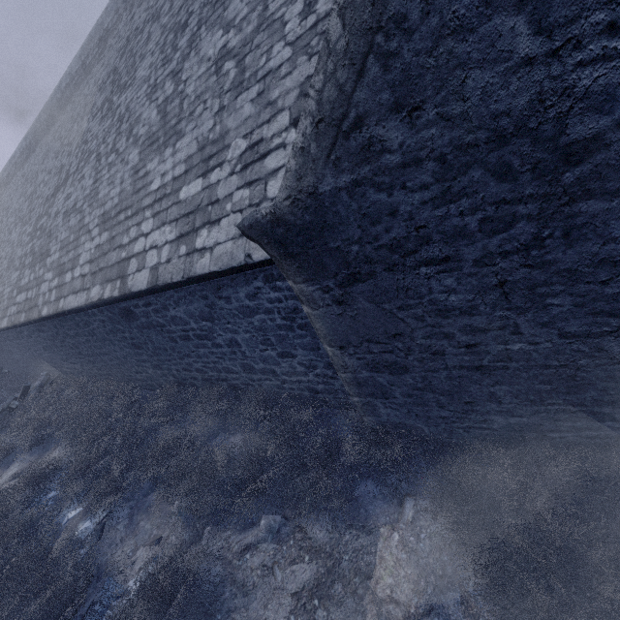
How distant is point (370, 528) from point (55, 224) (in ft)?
33.5

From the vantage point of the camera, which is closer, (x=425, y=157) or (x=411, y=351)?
(x=425, y=157)

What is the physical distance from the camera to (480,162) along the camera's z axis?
6.05 ft

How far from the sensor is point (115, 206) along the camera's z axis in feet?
19.7

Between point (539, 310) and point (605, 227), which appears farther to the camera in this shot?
point (539, 310)

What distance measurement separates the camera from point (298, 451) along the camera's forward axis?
4.14 meters

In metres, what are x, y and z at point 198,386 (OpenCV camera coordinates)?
(-2.43, 1.65, 6.74)

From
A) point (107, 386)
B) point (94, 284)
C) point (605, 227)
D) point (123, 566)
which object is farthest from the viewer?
point (107, 386)

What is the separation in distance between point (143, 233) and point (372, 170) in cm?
436

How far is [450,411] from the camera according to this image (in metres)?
3.26

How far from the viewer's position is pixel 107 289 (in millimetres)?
5586

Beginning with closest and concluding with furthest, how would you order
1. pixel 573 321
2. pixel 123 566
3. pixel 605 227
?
pixel 605 227 → pixel 573 321 → pixel 123 566

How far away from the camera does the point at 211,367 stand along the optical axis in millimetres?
5898

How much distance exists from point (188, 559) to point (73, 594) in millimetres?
1870

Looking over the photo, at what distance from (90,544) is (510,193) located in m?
6.80

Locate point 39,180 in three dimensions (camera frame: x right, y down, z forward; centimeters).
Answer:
(-1005, -480, 1151)

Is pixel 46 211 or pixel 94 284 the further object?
pixel 46 211

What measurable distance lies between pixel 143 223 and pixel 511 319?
534 centimetres

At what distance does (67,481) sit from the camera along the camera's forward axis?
584cm

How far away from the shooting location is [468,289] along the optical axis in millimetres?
2355

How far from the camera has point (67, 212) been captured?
7902 millimetres

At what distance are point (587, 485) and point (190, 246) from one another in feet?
15.8

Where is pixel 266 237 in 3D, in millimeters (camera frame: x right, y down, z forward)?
(-384, -643, 2760)
